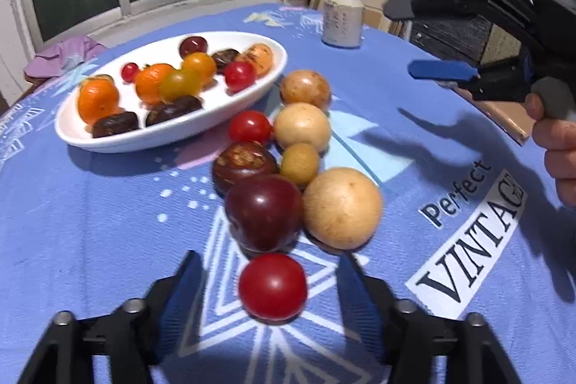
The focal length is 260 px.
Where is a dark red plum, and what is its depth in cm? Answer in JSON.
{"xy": [264, 211], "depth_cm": 11.5}
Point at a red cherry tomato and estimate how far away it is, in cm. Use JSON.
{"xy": [273, 287], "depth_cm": 9.9}
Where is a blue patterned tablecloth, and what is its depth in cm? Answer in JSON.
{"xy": [63, 250], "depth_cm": 13.5}
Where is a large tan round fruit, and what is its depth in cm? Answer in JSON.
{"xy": [342, 207], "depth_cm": 12.1}
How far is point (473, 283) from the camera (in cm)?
10.7
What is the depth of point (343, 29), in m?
0.32
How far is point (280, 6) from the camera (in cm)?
53.9
